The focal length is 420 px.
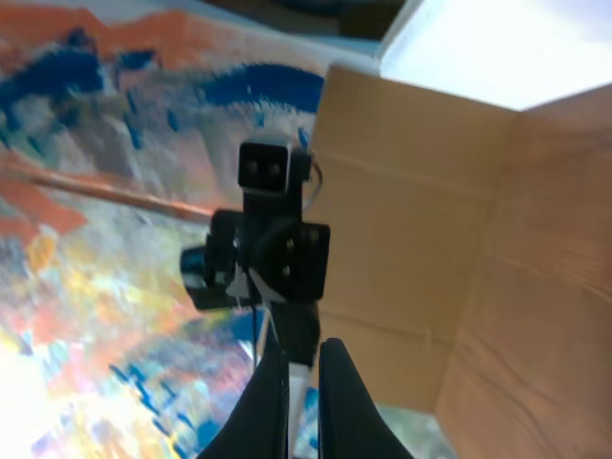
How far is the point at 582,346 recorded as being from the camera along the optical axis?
65.7 cm

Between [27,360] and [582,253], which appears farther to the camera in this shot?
[27,360]

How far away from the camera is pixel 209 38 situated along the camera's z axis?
1.00 metres

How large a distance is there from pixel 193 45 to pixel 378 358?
928mm

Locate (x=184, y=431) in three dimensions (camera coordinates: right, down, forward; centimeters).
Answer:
(-34.3, 56.8, 114.5)

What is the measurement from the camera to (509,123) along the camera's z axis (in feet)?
3.35

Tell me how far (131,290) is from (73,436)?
472mm

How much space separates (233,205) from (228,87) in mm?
295

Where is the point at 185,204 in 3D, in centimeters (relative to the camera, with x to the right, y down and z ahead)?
(-31.2, -6.4, 105.7)

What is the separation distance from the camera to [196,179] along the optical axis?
3.438ft

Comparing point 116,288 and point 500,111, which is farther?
point 116,288

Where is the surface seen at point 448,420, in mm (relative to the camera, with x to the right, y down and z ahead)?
(348, 468, 1029)

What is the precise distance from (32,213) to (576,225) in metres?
1.23

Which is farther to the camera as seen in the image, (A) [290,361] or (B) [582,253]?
(B) [582,253]

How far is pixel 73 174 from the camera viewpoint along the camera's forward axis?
3.411 ft

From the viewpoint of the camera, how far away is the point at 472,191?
1.04m

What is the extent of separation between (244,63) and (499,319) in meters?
0.83

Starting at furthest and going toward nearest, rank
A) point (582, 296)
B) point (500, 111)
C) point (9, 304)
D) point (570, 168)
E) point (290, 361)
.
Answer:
point (9, 304) → point (500, 111) → point (570, 168) → point (582, 296) → point (290, 361)

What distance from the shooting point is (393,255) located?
1.07 meters

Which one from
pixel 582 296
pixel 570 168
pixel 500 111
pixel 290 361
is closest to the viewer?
pixel 290 361

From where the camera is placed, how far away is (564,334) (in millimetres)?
699

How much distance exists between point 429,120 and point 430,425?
814 millimetres

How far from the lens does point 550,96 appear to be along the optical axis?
2.862 ft
